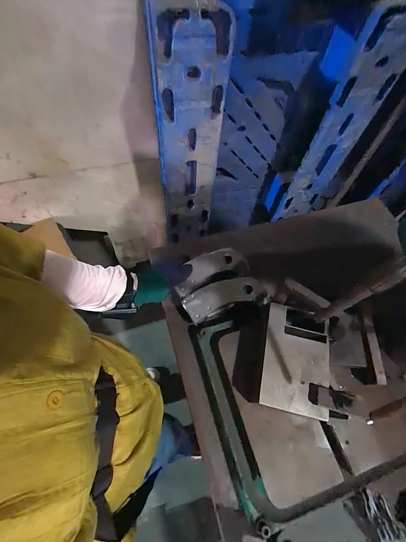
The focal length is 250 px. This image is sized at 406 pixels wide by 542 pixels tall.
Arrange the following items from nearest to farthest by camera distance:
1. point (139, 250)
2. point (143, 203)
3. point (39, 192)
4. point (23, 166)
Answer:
1. point (23, 166)
2. point (39, 192)
3. point (143, 203)
4. point (139, 250)

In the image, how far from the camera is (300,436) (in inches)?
18.39

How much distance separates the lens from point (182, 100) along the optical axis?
0.530 m

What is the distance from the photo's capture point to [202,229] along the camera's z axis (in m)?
0.916

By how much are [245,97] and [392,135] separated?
0.594 meters

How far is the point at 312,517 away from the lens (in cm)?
45.3

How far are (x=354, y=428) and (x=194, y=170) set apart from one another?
0.690 m

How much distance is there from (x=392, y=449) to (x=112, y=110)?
3.343ft

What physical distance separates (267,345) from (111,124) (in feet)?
2.417

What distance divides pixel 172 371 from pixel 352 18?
134.3 centimetres

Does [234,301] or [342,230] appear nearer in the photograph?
[234,301]

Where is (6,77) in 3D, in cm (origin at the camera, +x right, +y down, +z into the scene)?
(-46.4, -45.5, 59.1)

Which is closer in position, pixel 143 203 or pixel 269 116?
pixel 269 116

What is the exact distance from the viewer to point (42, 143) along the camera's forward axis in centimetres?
66.6

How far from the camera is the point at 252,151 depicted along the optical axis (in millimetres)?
840

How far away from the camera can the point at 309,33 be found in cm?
54.0

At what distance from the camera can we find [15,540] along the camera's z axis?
14.7 cm

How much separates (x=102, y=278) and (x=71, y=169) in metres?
0.502

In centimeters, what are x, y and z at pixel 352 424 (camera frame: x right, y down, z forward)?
(28.3, 29.1, 47.4)

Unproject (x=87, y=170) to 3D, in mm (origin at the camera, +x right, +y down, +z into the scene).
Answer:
(-365, -317, 789)

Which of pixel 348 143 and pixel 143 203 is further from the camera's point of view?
pixel 143 203

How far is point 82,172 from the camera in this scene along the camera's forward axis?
788 mm

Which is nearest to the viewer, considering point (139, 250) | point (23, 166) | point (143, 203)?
point (23, 166)
